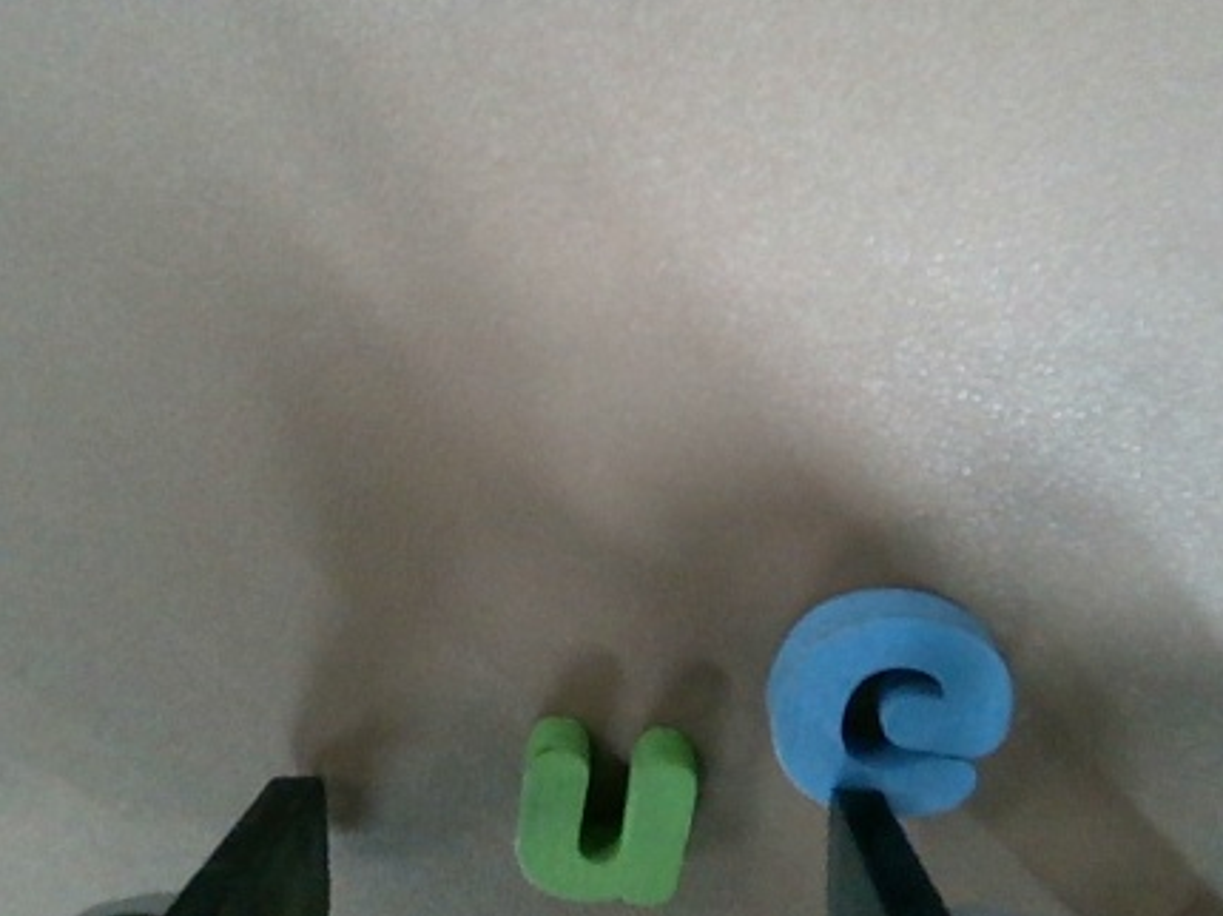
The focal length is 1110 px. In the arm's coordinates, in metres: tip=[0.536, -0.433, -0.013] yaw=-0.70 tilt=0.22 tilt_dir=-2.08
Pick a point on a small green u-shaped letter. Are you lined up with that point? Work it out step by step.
Small green u-shaped letter: at (573, 860)
Where the gripper would land: (574, 864)
Gap right in the picture ≈ 0.000 m
Gap up in the picture ≈ 0.013 m
Picture right, in the arm's axes = (cos(yaw), sin(yaw)) = (cos(-0.70), sin(-0.70)) = (0.765, -0.644)
Picture up, in the arm's axes = (-sin(yaw), cos(yaw)) = (0.644, 0.765)
Move = gap right × picture right + gap up × picture up = 0.000 × (0.765, -0.644) + 0.013 × (0.644, 0.765) = (0.008, 0.010) m
Target = tip + move = (0.536, -0.433) + (0.008, 0.010) = (0.544, -0.423) m
Distance to move = √(0.008² + 0.010²) = 0.013 m
Lined up (within 0.02 m)? 0.013 < 0.02, so yes
